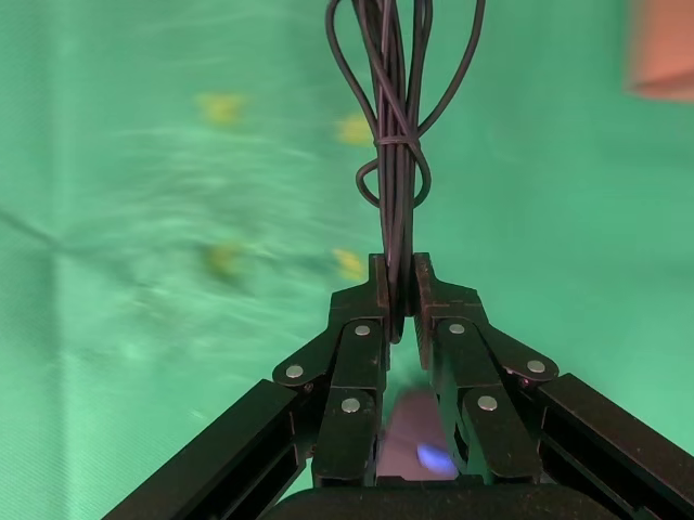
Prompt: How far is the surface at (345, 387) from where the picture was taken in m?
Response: Approx. 0.093 m.

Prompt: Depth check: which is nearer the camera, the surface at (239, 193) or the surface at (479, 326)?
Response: The surface at (479, 326).

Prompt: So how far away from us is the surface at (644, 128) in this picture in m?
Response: Approx. 0.246 m.

